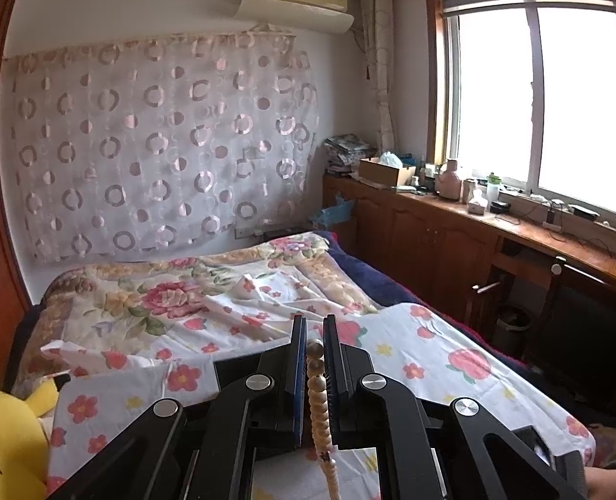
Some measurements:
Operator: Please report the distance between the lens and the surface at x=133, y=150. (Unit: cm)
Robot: The depth is 161.7 centimetres.
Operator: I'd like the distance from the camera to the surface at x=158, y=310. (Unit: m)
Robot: The camera is 0.950 metres from the surface at x=158, y=310.
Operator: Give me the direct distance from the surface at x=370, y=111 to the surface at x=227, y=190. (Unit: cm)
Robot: It comes to 128.6 centimetres.
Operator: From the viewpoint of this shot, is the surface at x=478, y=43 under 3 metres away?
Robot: yep
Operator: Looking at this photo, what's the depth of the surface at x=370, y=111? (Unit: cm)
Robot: Around 218.8 centimetres.
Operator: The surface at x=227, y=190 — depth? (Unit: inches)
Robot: Estimated at 80.5 inches.
